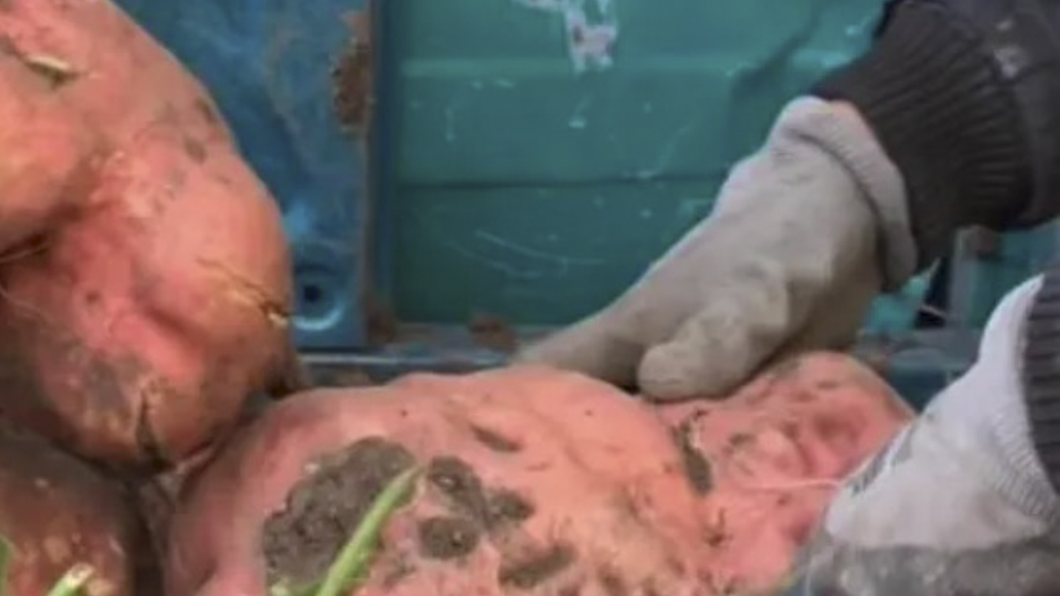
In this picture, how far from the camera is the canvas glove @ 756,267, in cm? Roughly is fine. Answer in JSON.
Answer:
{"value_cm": 168}
